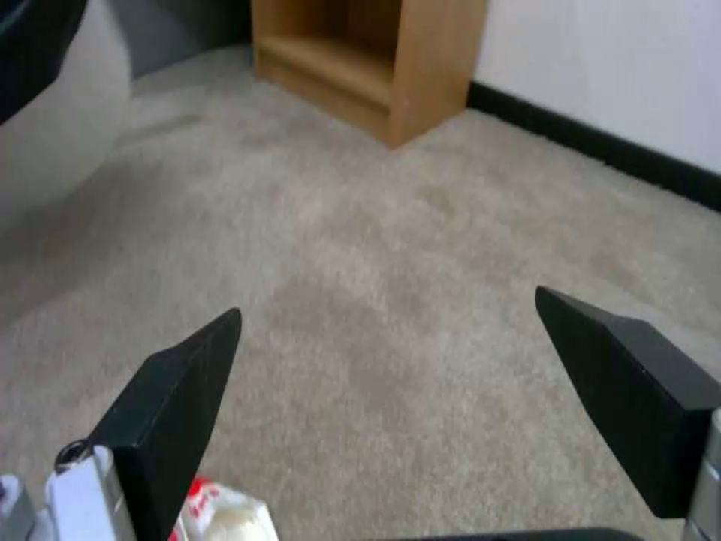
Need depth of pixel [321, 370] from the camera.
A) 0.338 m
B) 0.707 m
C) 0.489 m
A)
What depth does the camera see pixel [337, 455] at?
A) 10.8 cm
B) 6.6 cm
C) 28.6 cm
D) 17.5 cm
C)
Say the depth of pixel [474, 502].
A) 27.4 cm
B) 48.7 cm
A)
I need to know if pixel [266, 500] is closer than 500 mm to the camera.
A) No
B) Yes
B)
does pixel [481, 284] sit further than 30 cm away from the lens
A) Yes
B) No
A)
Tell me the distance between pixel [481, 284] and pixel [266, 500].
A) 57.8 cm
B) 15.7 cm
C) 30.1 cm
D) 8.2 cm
C)
